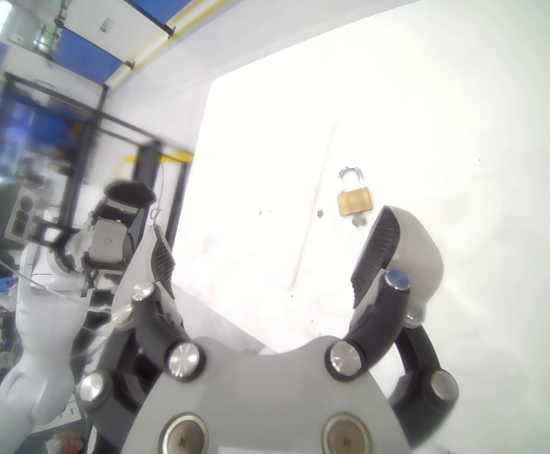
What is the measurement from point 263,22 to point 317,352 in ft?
6.95

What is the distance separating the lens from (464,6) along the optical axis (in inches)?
9.90

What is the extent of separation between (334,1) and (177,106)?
1724mm

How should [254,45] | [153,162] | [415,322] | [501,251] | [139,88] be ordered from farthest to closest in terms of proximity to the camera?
[139,88], [254,45], [153,162], [501,251], [415,322]

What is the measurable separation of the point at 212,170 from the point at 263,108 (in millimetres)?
193

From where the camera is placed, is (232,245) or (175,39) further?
(175,39)

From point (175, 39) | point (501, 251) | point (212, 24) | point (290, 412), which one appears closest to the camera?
point (290, 412)

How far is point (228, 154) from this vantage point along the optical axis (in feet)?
1.66

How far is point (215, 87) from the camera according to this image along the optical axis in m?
0.59

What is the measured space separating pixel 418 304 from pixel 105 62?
16.881 feet

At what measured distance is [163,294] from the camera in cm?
8.5

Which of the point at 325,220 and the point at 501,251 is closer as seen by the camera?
the point at 501,251

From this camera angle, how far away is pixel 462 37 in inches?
10.00

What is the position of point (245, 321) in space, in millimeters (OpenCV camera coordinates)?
(-59, 183, 418)

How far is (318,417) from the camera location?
5.1 centimetres

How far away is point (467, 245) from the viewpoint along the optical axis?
0.24m

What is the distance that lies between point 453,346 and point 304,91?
0.46m

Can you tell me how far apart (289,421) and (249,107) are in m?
0.55

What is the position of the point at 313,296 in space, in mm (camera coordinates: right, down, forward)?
(59, 111, 343)

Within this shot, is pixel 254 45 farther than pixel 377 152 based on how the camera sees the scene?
Yes

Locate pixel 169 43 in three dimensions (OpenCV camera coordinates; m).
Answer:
(-1.360, -2.368, 2.485)

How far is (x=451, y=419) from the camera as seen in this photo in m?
0.23

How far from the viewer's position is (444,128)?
0.26 m
